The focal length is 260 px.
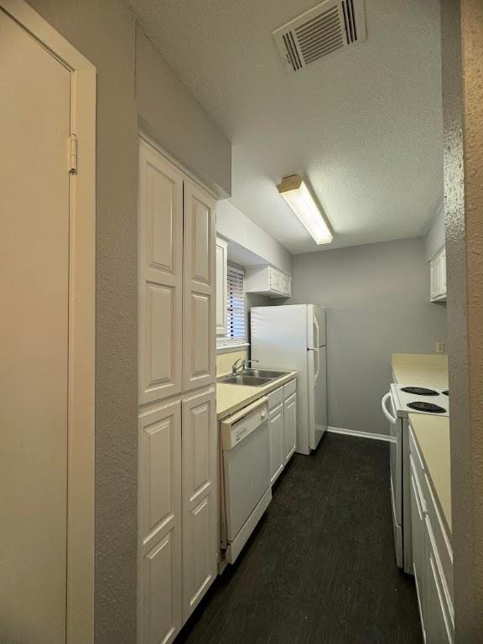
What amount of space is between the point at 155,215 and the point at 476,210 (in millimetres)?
1022

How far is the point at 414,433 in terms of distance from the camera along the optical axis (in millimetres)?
1285

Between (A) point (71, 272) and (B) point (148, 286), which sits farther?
(B) point (148, 286)

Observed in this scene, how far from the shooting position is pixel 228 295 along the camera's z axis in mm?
3094

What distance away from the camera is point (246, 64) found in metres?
1.10

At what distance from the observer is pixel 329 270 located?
3814mm

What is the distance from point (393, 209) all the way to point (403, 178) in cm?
59

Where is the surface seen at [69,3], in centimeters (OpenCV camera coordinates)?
(-47, -88, 72)

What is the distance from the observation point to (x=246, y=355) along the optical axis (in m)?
3.34

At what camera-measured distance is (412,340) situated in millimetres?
3314

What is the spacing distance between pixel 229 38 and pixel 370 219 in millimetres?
2223

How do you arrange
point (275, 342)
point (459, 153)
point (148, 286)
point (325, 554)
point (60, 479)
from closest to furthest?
point (459, 153)
point (60, 479)
point (148, 286)
point (325, 554)
point (275, 342)

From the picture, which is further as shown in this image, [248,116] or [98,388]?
[248,116]

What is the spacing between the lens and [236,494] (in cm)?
161

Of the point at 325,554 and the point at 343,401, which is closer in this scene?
the point at 325,554

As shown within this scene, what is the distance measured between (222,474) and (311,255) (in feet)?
10.7

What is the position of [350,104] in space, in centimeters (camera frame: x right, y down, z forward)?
(54, -109, 131)

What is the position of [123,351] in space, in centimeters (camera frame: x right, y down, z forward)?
(-39, 10, 87)

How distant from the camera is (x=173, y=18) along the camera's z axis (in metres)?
0.93

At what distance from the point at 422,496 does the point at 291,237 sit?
281 centimetres

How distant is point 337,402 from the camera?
3676 mm

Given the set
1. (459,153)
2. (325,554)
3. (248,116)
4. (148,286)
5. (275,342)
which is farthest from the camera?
(275,342)

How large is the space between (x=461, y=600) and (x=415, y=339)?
3.27 metres
